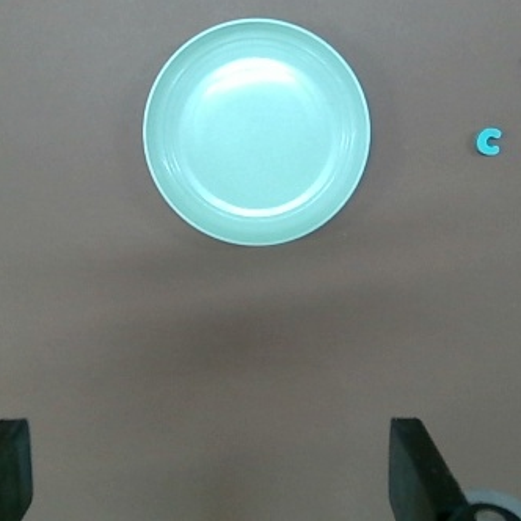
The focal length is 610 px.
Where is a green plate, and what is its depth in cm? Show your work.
Location: (256, 120)
Endpoints: (143, 132), (369, 132)
Span in pixels = 369 - 143 = 226 px
Physical span ≈ 19.7 cm
Distance = focal length × physical span / span in pixels = 610 × 19.7 / 226 = 53.2 cm
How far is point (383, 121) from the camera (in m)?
0.554
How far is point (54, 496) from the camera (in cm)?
61.5
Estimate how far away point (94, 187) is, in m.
0.565
